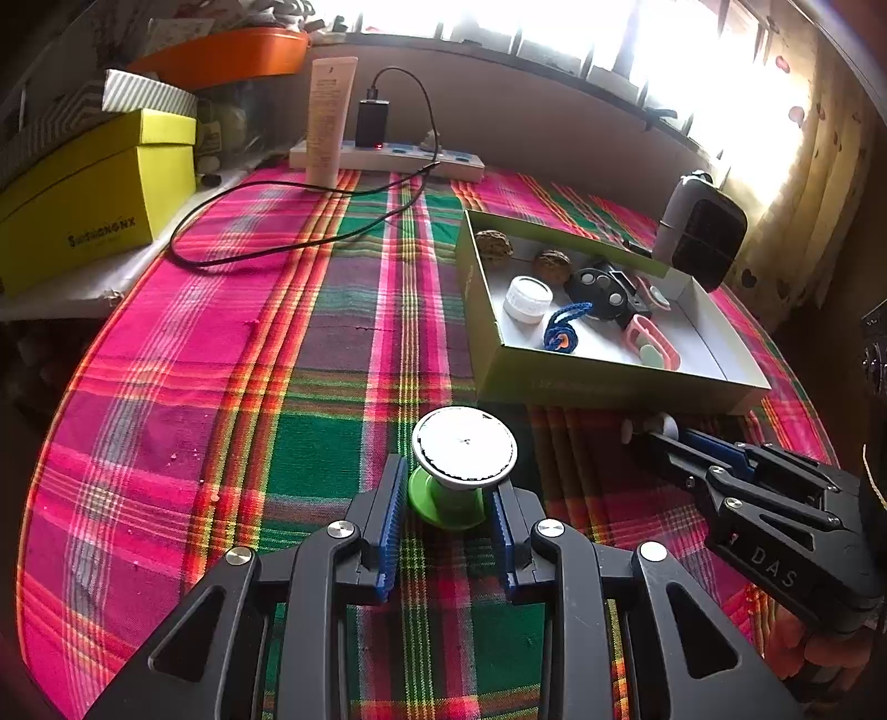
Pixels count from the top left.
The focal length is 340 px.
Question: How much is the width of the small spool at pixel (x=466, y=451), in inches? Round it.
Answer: roughly 1 inch

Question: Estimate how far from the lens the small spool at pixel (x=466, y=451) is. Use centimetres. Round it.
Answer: roughly 10 centimetres

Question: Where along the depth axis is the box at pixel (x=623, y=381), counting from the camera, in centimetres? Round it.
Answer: roughly 15 centimetres

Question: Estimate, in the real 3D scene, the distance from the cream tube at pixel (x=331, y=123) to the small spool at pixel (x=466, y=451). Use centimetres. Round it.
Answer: roughly 32 centimetres

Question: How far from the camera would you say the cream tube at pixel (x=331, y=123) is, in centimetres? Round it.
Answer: roughly 25 centimetres

